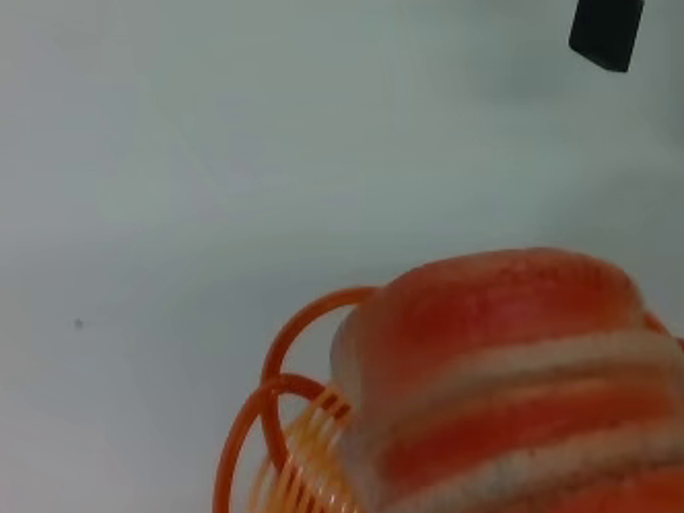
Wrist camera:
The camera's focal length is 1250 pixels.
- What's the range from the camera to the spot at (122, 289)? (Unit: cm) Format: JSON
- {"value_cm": 35.1}
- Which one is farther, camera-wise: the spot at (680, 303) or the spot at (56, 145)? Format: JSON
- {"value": "spot at (56, 145)"}
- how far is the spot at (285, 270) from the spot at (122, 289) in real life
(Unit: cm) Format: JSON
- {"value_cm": 4.6}
